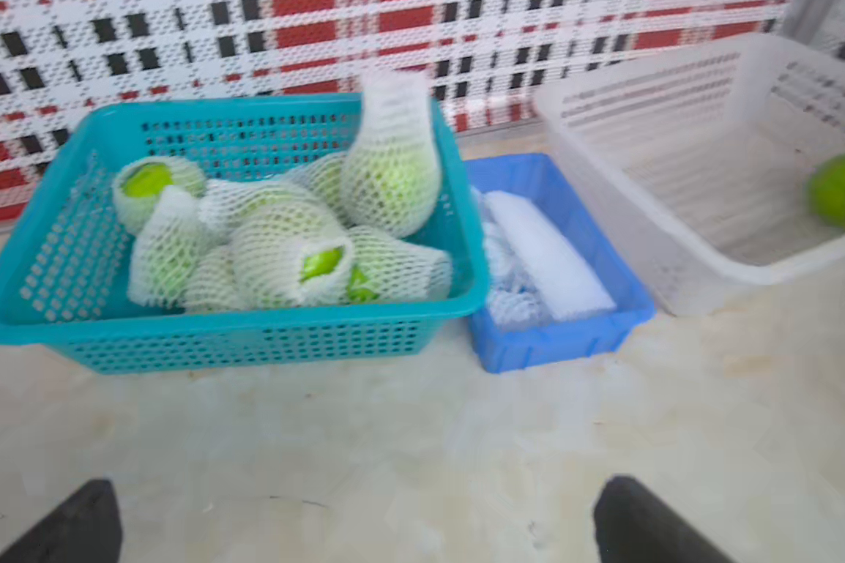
gap between jaw tips and the small blue tray at (x=553, y=344)? A rough figure will do.
13 inches
